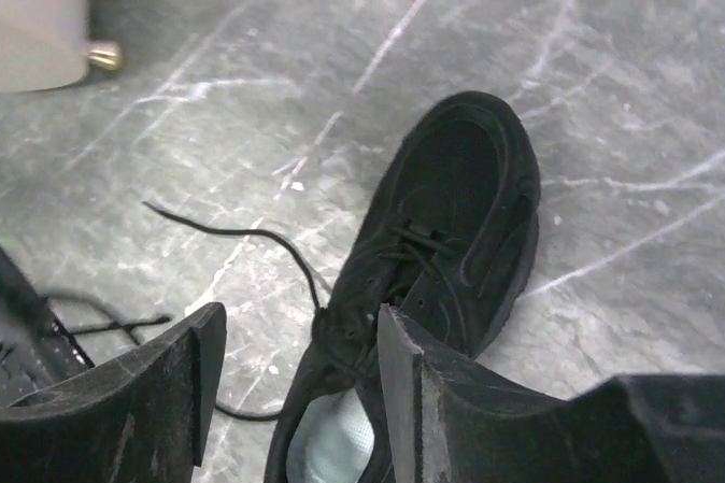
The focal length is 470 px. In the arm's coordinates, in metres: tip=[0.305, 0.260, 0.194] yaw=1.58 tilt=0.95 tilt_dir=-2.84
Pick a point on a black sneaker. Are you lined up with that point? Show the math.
Black sneaker: pixel (442, 255)
Where the gripper would land if lowered vertically: (414, 288)
Gap right in the picture ≈ 0.029 m
Gap up in the picture ≈ 0.021 m
Picture right, in the arm's axes = (cos(yaw), sin(yaw)) = (cos(1.58), sin(1.58)) = (-0.009, 1.000)
Picture up, in the arm's axes = (-sin(yaw), cos(yaw)) = (-1.000, -0.009)
Move = gap right × picture right + gap up × picture up = 0.029 × (-0.009, 1.000) + 0.021 × (-1.000, -0.009) = (-0.021, 0.029) m
New position = tip + move = (0.305, 0.260) + (-0.021, 0.029) = (0.284, 0.289) m
Length of the move = √((-0.021)² + 0.029²) = 0.036 m
Lined up (within 0.02 m)? 0.036 ≥ 0.02, so no
